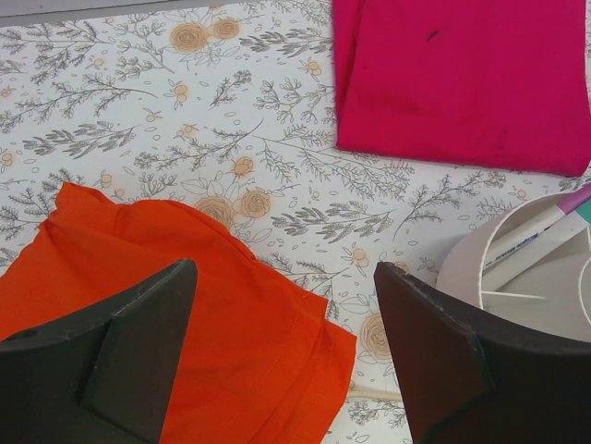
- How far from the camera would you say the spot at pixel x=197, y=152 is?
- 13.6 inches
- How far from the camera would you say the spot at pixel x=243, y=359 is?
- 9.9 inches
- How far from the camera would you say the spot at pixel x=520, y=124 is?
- 13.4 inches
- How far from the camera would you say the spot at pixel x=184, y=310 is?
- 5.3 inches
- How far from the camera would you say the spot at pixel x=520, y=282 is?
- 9.7 inches
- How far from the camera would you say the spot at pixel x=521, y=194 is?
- 13.4 inches
